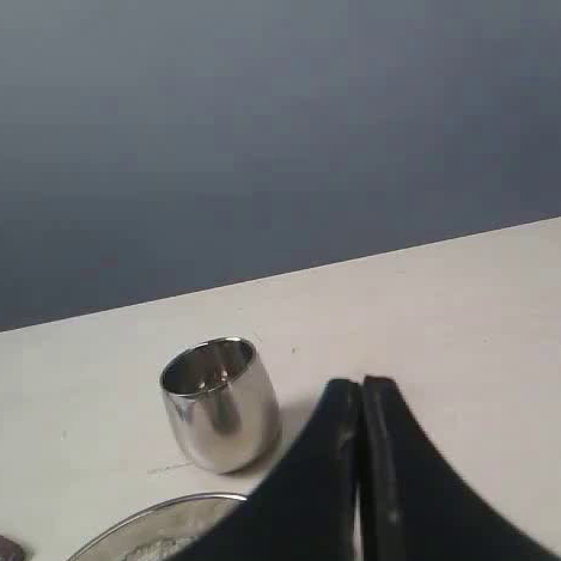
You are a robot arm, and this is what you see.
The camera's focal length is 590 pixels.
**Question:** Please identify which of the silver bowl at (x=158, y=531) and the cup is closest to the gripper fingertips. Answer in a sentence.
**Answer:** I'd say the silver bowl.

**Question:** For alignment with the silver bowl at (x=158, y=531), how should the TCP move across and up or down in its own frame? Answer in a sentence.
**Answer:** Shift 105 mm left and 166 mm down.

